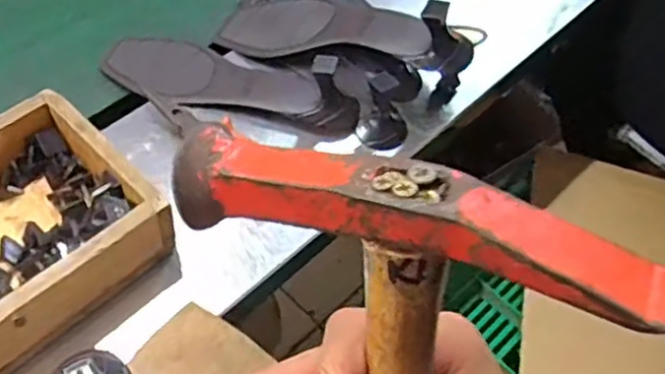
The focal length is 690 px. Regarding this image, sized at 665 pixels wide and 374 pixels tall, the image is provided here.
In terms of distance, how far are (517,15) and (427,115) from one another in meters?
0.173

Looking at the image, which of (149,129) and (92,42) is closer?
(149,129)

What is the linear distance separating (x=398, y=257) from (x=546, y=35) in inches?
22.10

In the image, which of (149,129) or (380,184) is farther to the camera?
(149,129)

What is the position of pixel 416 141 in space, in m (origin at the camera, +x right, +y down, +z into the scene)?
(0.074, -0.042, 0.629)

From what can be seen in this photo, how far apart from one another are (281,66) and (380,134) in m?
0.109

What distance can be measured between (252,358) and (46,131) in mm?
243

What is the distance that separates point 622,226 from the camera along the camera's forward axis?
0.878 meters

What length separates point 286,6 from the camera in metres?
0.654

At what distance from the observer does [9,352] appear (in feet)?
1.450

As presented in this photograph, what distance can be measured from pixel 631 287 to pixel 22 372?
0.404m

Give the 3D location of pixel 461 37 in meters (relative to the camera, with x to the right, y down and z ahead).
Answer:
(0.108, -0.127, 0.592)

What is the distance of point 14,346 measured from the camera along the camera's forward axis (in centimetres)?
44.4

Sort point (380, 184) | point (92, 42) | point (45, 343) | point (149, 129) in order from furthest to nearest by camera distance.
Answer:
point (92, 42) → point (149, 129) → point (45, 343) → point (380, 184)

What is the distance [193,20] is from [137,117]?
0.513 ft

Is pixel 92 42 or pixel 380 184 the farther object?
pixel 92 42

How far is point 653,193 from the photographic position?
2.958 feet

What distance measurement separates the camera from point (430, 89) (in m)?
0.655

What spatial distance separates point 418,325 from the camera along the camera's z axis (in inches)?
8.97

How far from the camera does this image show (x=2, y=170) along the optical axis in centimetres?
50.8

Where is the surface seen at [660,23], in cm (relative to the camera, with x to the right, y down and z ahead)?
(41.7, -21.1, 90.9)

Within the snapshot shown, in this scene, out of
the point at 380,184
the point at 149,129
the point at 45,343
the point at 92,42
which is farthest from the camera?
the point at 92,42

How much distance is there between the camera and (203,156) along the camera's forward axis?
0.222 metres
